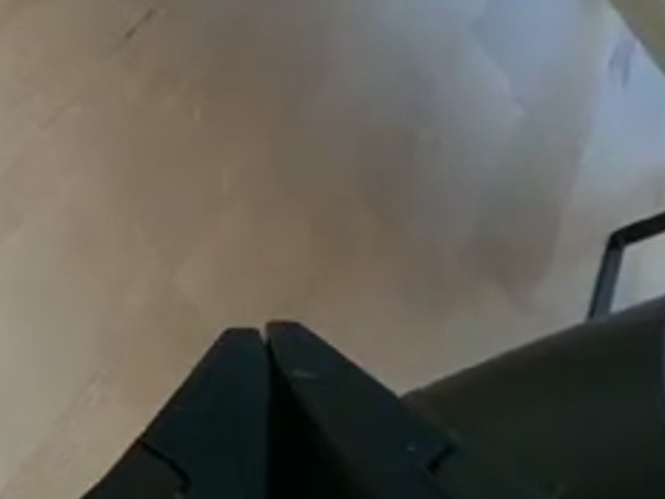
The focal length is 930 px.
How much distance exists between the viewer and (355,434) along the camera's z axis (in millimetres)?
78

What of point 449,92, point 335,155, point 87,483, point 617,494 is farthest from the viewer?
point 449,92

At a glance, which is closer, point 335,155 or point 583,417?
point 583,417

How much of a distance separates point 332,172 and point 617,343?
16.3 cm

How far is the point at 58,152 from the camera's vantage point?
10.56 inches

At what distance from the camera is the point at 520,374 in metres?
0.24

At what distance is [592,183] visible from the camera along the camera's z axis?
526 millimetres

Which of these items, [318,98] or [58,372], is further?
[318,98]

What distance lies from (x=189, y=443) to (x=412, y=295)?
302mm

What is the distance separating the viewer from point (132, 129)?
11.55 inches

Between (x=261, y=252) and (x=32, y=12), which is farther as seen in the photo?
(x=261, y=252)

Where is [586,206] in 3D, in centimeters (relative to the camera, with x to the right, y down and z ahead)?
(12.8, -2.3, 51.0)

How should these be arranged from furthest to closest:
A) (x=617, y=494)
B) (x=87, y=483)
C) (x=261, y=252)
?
1. (x=261, y=252)
2. (x=87, y=483)
3. (x=617, y=494)

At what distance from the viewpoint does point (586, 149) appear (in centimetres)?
53.7

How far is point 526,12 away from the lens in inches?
21.59

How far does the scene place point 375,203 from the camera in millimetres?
377

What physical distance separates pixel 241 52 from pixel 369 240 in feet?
0.29

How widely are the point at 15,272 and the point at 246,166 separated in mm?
107

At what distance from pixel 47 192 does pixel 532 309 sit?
24.7 centimetres

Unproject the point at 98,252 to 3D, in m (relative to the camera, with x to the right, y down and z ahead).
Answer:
(-0.069, 0.001, 0.267)

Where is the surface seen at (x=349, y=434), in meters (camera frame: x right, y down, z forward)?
(0.001, 0.015, 0.078)

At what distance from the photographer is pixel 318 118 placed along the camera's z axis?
14.54 inches
